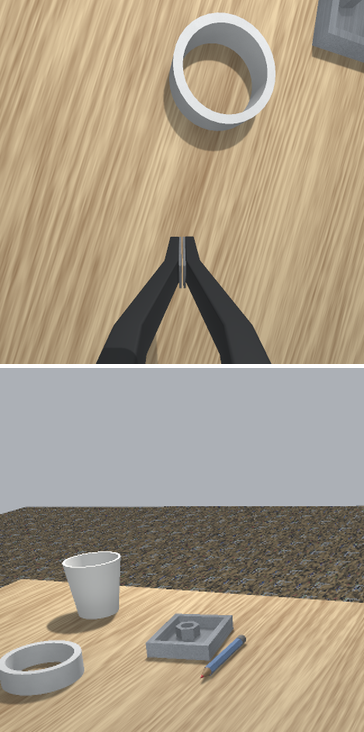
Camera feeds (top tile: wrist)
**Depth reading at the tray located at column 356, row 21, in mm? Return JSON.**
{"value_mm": 204}

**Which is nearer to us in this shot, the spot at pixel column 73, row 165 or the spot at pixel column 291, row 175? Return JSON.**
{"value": "spot at pixel column 73, row 165"}

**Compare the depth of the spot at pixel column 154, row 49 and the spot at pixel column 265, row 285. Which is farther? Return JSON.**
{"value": "spot at pixel column 265, row 285"}

